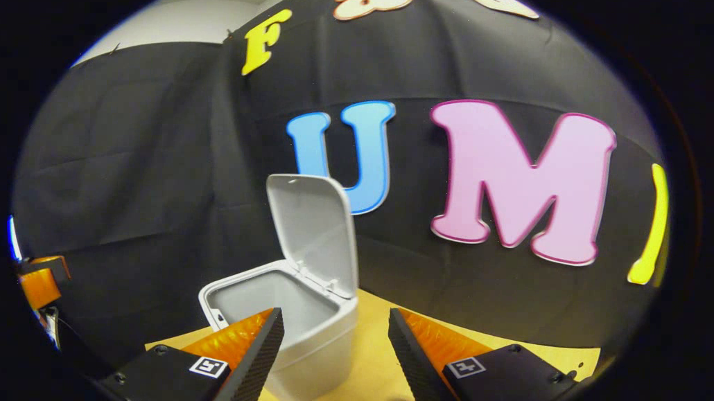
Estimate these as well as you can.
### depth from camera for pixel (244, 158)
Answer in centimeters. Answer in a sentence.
The range from the camera to pixel (244, 158) is 64.2 cm.

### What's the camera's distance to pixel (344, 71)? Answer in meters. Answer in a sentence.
Relative to the camera, pixel (344, 71) sits at a depth of 0.461 m.

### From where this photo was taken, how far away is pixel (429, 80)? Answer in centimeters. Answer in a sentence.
The z-distance from the camera to pixel (429, 80) is 36.9 cm.

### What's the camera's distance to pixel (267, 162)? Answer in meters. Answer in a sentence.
The camera sees pixel (267, 162) at a depth of 0.690 m.

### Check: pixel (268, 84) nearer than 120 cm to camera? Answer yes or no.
Yes.

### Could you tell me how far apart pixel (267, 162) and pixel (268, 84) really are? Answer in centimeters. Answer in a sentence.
Between pixel (267, 162) and pixel (268, 84), the distance is 30.8 cm.

